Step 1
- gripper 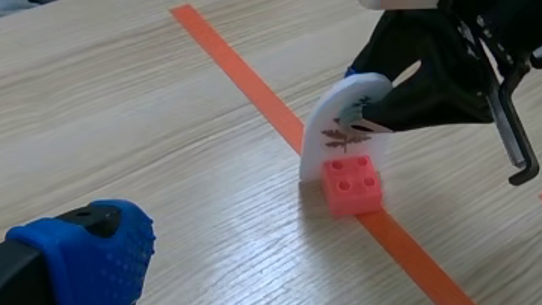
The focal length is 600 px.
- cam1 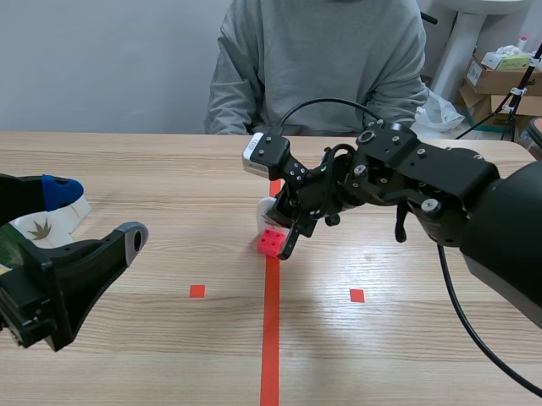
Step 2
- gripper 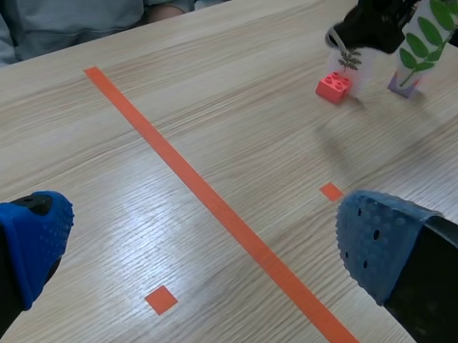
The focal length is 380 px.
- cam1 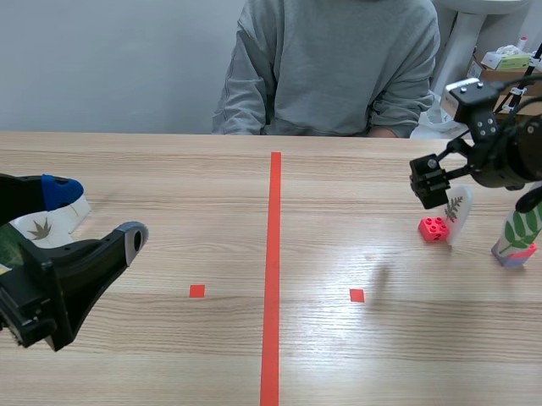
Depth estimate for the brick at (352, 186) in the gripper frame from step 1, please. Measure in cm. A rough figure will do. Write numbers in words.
thirty-eight centimetres

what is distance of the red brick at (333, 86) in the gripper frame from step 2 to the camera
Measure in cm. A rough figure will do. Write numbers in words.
forty-nine centimetres

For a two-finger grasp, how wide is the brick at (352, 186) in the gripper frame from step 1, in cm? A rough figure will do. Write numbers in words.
four centimetres

